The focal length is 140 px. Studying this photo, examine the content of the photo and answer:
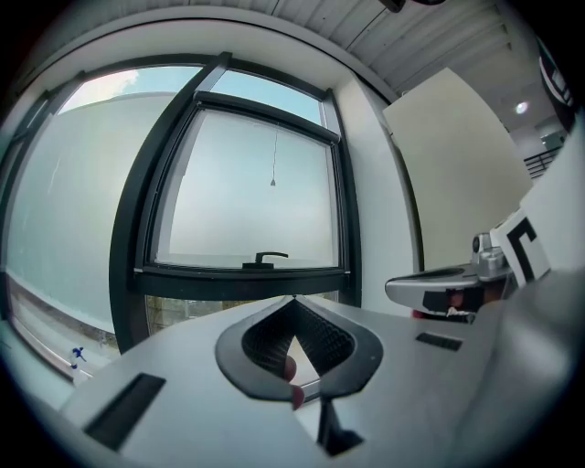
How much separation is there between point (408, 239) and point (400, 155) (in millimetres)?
383

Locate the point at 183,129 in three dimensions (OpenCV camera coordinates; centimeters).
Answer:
(-45.4, -42.8, 40.0)

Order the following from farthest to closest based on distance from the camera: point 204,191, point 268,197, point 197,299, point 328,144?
point 328,144 → point 268,197 → point 204,191 → point 197,299

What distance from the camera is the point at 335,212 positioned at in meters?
0.698

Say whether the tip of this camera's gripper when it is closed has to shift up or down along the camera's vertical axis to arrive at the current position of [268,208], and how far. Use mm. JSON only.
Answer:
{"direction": "up", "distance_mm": 155}

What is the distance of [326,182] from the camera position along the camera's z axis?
770 millimetres

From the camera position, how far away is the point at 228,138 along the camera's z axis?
55.2 cm

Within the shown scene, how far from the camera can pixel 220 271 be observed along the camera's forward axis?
16.55 inches

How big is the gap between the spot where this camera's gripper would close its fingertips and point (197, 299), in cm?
43.8

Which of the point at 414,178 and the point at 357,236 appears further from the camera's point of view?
the point at 357,236

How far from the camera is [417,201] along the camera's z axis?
15.39 inches

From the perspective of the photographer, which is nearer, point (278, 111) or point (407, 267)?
point (407, 267)

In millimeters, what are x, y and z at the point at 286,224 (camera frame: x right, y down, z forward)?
(-28, -35, 612)

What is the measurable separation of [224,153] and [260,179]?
207mm

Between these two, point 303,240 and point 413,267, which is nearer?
point 413,267

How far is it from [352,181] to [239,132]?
0.645m

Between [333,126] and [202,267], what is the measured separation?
114.2cm

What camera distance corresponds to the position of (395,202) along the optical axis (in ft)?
1.570

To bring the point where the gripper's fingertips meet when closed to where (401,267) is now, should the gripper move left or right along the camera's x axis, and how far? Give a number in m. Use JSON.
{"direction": "right", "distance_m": 0.400}

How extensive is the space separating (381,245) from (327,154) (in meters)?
0.627

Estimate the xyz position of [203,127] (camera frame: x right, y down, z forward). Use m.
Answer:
(-0.431, -0.506, 0.499)

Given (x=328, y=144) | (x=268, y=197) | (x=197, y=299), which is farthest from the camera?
(x=328, y=144)

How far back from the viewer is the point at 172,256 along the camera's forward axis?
1.295ft

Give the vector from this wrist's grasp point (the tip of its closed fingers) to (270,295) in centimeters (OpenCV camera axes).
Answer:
(-9.1, 17.7, 36.1)

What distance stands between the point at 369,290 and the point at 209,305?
2.169 feet

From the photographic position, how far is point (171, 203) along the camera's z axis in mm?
414

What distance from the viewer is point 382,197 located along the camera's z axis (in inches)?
21.14
